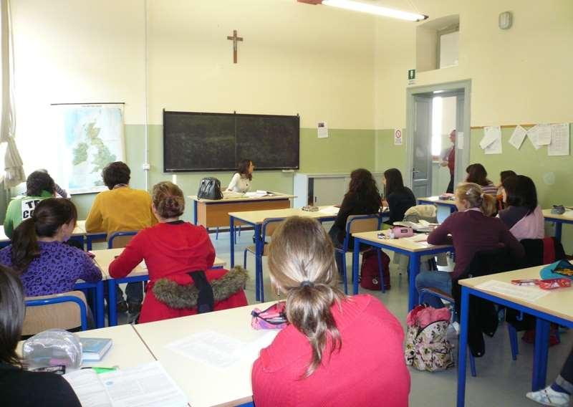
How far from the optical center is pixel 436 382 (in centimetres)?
301

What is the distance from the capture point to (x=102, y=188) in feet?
23.4

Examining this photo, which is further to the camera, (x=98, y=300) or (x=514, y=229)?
(x=514, y=229)

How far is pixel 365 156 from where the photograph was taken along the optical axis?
942 centimetres

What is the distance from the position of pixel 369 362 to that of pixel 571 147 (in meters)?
6.08

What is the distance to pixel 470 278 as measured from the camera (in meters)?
2.81

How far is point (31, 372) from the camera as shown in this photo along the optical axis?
1113 millimetres

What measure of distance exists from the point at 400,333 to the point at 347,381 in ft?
0.75

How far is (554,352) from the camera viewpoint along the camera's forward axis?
3.45 m

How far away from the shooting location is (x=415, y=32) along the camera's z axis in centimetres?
825

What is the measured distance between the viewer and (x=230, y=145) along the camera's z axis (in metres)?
8.02

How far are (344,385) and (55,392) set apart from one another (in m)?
0.67

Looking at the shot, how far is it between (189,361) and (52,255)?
1.14m

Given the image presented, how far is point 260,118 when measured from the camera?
27.0 feet

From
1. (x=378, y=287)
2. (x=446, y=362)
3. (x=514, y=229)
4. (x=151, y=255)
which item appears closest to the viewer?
(x=151, y=255)

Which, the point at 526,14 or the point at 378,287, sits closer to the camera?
the point at 378,287

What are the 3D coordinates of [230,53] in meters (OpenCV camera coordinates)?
(-0.90, -2.41, 7.93)

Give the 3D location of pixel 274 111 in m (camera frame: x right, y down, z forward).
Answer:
(-0.20, -1.56, 8.38)

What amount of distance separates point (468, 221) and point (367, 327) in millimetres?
2263

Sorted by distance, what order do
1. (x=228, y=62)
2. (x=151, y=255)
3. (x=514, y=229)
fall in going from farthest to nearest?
(x=228, y=62) → (x=514, y=229) → (x=151, y=255)

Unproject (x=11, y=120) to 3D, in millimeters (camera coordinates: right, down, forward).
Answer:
(-3150, -954, 5645)

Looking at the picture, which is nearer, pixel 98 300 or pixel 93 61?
pixel 98 300

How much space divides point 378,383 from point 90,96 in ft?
22.0
